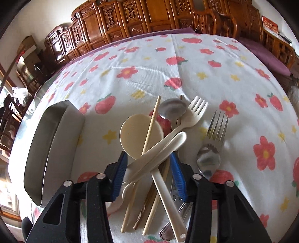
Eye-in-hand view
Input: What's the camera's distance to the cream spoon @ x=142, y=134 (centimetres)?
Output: It's about 14.3 cm away.
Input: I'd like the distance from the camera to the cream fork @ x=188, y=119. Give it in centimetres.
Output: The camera is 15.9 cm from the cream fork @ x=188, y=119.
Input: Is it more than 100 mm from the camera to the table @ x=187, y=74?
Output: Yes.
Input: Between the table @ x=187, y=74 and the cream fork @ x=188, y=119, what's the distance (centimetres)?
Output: The distance is about 11.3 cm.
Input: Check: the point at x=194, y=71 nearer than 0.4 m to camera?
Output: Yes.
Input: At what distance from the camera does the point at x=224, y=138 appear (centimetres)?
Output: 13.3 cm.
